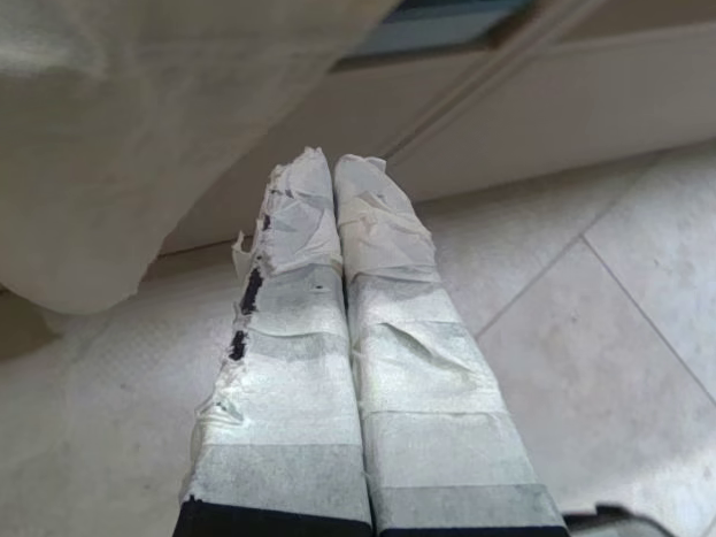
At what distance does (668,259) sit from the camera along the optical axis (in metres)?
0.944

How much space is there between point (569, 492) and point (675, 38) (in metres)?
0.524

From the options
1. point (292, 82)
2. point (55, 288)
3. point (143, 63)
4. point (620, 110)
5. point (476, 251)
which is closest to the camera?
point (143, 63)

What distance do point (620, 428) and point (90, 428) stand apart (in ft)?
1.866

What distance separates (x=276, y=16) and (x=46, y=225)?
0.163 m

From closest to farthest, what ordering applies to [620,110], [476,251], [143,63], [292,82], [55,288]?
[143,63] < [292,82] < [55,288] < [620,110] < [476,251]

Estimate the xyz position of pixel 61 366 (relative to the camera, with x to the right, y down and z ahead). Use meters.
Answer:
(-0.266, 0.088, 0.648)

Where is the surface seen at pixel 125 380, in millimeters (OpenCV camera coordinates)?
(-213, 102, 670)

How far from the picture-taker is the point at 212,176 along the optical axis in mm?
400

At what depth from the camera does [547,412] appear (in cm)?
83.9

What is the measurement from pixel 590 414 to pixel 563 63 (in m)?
0.520

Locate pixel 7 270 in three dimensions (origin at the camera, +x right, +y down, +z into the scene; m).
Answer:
(-0.186, 0.001, 0.376)

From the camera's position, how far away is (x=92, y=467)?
0.647 metres

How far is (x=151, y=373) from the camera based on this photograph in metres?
0.680

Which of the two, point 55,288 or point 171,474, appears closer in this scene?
point 55,288

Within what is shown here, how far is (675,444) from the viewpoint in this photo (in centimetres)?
89.4

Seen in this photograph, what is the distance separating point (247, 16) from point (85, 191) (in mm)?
126

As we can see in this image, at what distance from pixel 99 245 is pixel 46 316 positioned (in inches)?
11.09

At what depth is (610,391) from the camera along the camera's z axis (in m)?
0.876

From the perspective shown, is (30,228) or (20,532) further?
(20,532)

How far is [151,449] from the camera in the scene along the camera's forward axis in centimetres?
66.9

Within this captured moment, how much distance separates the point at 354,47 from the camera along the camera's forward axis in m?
0.322

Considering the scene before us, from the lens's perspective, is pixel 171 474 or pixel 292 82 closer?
pixel 292 82
